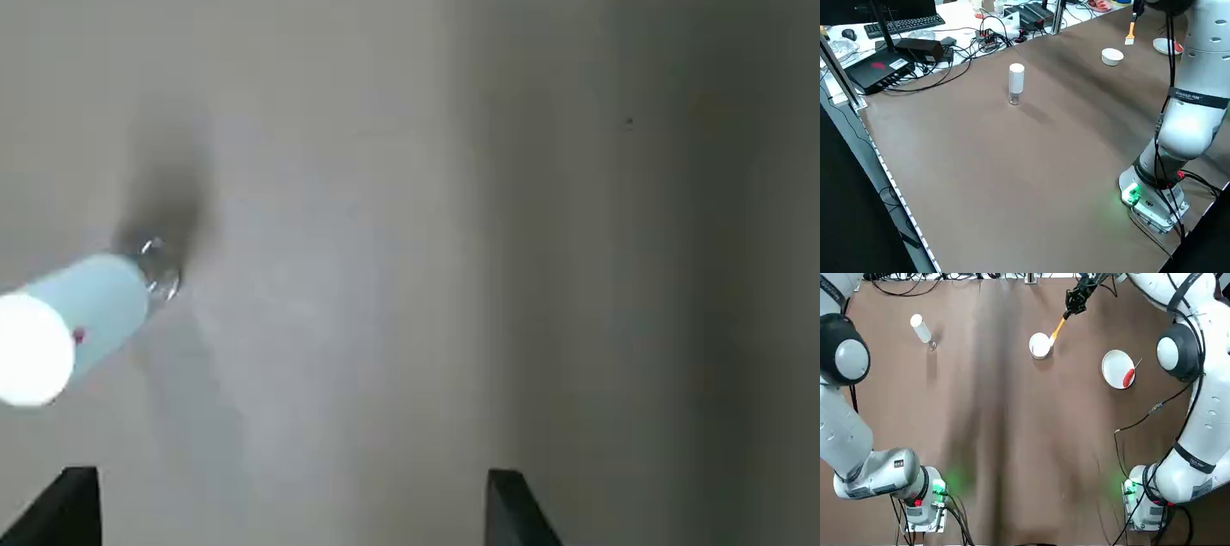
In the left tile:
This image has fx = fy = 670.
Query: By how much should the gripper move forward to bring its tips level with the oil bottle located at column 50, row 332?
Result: 194 mm
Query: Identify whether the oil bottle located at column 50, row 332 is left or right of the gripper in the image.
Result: left
